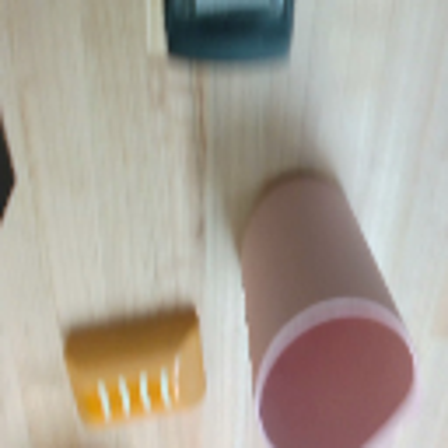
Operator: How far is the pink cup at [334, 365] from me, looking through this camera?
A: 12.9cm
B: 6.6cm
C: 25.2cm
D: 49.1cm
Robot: C
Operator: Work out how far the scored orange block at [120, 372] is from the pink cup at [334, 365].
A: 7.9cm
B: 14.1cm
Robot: B
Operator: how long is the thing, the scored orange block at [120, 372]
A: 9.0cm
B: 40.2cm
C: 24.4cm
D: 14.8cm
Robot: A
